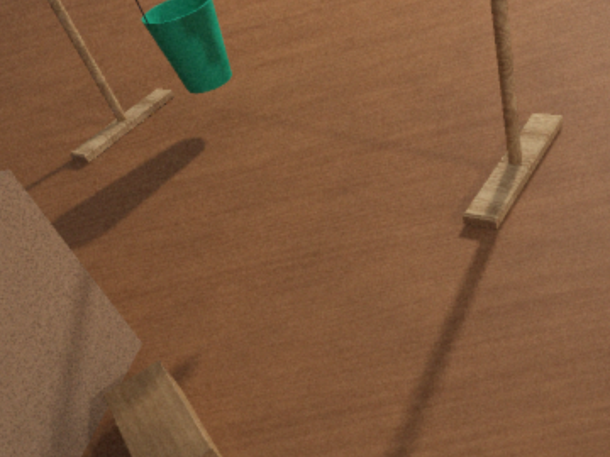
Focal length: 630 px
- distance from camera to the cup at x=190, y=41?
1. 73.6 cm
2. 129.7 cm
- 1
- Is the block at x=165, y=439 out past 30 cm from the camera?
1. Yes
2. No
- 1
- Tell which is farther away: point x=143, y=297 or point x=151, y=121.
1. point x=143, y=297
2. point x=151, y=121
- 2
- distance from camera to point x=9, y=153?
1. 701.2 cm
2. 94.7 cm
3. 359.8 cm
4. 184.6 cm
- 2
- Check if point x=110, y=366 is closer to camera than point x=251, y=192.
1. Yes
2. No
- 1
